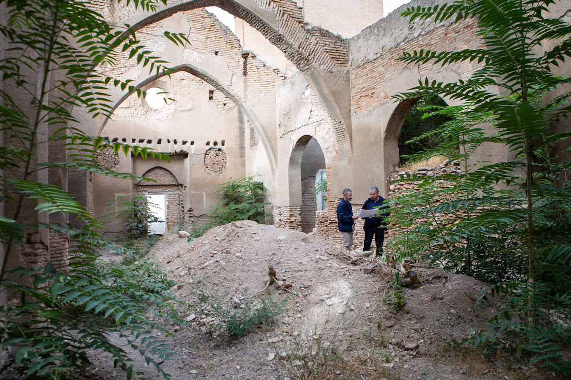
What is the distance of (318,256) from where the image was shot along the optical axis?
5221mm

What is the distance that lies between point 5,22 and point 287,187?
32.3 ft

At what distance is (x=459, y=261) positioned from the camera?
4.06 m

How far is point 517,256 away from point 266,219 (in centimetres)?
1054

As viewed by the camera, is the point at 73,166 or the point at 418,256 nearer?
the point at 73,166

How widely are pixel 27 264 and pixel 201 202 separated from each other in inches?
433

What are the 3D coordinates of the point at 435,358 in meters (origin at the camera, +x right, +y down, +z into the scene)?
(1.22, 1.38, 3.13)

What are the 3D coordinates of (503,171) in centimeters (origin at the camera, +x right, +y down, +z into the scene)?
(163, -14, 292)

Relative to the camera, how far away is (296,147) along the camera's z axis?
12.1 m

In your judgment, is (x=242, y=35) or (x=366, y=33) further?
(x=242, y=35)

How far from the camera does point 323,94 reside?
971 centimetres

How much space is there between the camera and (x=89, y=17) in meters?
2.14

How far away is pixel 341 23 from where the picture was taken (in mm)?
19130

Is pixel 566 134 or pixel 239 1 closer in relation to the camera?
pixel 566 134

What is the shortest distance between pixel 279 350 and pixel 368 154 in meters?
6.84

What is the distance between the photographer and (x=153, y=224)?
18466 millimetres

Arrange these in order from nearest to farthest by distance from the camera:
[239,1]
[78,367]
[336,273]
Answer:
[78,367]
[336,273]
[239,1]

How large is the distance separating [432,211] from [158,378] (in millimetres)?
2477

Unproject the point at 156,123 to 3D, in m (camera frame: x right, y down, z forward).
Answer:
(-4.78, -2.44, 13.86)

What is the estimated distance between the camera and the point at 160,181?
1438cm

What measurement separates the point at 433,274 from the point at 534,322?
1356 mm

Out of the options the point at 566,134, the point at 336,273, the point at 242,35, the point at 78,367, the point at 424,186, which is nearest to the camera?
the point at 78,367

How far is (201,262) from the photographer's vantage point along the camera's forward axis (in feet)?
20.0
